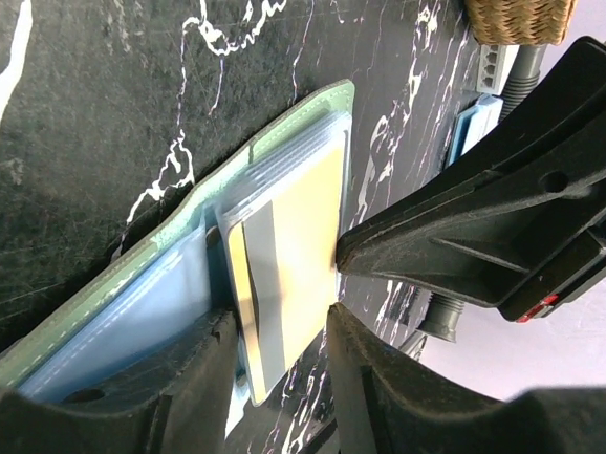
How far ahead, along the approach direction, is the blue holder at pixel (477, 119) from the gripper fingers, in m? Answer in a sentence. Ignoring sideways offset, the blue holder at pixel (477, 119) is ahead of the fingertips along the approach axis by 0.298 m.
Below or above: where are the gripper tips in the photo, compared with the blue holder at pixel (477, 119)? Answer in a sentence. The gripper tips appear below the blue holder at pixel (477, 119) in the photo.
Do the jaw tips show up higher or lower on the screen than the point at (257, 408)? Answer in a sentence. In the 2D image, the jaw tips appear higher than the point at (257, 408).
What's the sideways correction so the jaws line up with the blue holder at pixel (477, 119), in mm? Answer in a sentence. The arm's lateral step to align the jaws with the blue holder at pixel (477, 119) is 189 mm to the right.
